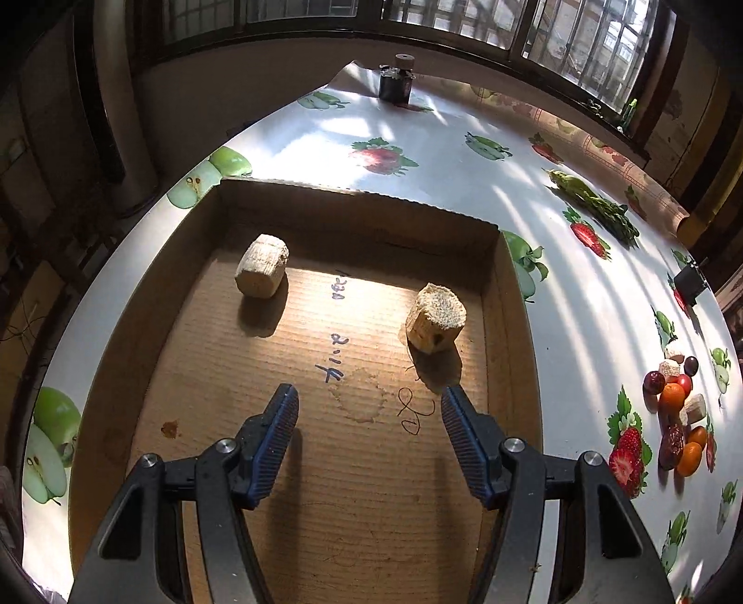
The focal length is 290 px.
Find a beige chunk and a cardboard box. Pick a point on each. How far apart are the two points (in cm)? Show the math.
Beige chunk: at (437, 317), depth ≈ 14.0 cm
Cardboard box: at (370, 515), depth ≈ 10.7 cm
Gap in the image plane ≈ 9.6 cm
Depth gap = 14.0 - 10.7 = 3.3 cm
Total distance = √(gap in the image plane² + depth gap²) = √(9.6² + 3.3²) = 10.2 cm
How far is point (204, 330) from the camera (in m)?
0.146
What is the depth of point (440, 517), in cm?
10.9
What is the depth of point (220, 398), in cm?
12.7
